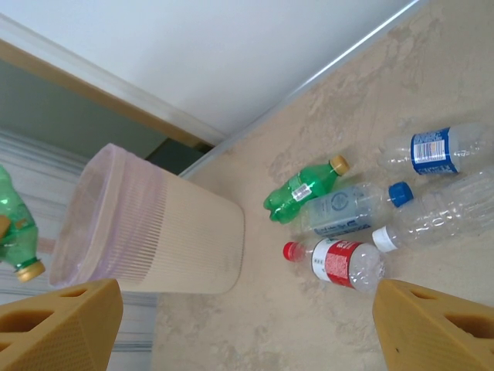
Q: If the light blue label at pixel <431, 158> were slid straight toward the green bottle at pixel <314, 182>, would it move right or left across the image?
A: left
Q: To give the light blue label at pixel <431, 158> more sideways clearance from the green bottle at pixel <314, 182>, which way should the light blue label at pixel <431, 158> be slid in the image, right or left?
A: right
